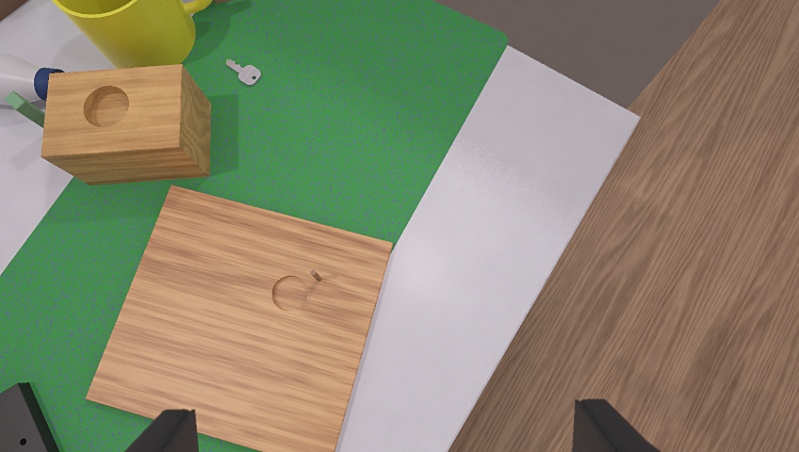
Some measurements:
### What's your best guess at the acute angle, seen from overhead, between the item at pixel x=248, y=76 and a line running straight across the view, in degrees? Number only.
35

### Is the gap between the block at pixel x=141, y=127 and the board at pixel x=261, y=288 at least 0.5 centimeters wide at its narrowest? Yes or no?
Yes

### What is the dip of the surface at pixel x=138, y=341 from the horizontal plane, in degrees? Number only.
0

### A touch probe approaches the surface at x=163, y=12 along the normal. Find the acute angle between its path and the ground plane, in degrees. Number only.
0

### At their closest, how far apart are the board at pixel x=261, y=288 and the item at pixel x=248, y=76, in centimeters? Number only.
11.5

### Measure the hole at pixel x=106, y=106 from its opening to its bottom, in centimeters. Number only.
1.2

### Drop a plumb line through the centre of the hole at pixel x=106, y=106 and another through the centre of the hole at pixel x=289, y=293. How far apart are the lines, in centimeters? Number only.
20.4

